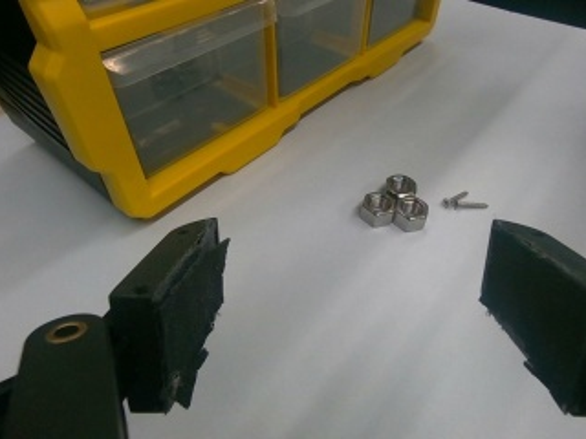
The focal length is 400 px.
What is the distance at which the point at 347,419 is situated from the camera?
179 millimetres

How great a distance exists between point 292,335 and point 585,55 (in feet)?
1.529

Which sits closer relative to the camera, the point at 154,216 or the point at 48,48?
the point at 48,48

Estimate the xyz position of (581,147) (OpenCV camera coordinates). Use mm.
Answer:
(240, -60, 314)

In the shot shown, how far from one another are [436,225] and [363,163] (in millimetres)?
76

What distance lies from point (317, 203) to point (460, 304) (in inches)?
4.38

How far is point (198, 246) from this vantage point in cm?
8.7

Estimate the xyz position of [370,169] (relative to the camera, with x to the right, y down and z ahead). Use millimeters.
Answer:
(59, -38, 296)

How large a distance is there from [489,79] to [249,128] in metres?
0.261

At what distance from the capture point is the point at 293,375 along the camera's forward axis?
0.193 m

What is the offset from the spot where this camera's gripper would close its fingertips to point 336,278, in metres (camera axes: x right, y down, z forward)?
(0.008, 0.027, 0.118)

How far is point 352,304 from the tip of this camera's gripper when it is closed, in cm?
11.5

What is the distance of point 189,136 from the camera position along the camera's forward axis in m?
0.263

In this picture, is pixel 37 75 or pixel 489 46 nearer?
pixel 37 75

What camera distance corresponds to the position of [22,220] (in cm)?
26.4

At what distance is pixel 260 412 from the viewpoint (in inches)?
7.19

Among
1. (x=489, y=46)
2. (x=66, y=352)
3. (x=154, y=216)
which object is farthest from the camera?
(x=489, y=46)

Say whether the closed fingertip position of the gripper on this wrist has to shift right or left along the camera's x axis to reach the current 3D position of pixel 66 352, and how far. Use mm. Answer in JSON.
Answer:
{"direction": "left", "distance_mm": 51}

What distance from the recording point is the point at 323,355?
0.657ft

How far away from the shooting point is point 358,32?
351 mm

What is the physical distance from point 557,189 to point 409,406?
0.205 m

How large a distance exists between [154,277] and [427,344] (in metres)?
0.170

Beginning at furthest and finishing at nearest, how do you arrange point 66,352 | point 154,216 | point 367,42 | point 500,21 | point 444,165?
point 500,21, point 367,42, point 444,165, point 154,216, point 66,352

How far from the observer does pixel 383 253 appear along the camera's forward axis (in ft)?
0.799

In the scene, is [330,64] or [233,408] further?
[330,64]

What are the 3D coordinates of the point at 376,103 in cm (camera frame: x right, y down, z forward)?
(7.6, -10.6, 35.7)

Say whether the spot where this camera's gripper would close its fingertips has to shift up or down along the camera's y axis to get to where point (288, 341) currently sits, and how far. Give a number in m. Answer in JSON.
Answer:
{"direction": "down", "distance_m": 0.055}
